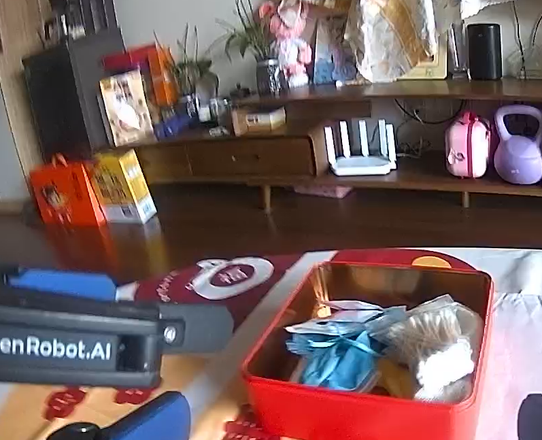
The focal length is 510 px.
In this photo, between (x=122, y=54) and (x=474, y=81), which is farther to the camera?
(x=122, y=54)

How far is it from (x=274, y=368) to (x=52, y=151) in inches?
98.79

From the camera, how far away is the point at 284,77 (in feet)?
6.476

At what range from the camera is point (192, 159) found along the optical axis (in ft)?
6.944

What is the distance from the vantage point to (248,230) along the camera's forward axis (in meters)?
1.964

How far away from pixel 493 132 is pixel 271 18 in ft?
3.277

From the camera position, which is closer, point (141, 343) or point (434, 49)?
point (141, 343)

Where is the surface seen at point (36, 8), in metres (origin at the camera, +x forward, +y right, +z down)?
(2.605, -1.432, -1.272)

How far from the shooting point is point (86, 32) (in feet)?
7.662

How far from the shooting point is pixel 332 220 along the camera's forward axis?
6.265 ft

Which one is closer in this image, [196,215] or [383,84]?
[383,84]

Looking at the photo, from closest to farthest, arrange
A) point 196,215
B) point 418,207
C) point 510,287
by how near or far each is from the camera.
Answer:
point 510,287, point 418,207, point 196,215

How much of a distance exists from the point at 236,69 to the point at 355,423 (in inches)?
81.44

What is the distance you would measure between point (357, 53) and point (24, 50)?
78.68 inches

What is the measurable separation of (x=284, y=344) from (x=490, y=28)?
1563 mm

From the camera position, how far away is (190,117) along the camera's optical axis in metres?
2.275

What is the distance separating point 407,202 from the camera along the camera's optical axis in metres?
1.919

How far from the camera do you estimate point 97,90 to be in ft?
7.750

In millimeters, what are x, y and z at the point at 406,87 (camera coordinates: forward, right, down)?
(1694, 459, -473)

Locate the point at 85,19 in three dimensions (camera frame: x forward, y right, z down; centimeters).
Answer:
(239.0, -99.9, -105.6)

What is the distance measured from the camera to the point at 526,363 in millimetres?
394

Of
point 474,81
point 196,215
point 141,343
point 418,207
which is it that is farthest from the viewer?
point 196,215

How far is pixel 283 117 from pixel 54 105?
4.169 ft
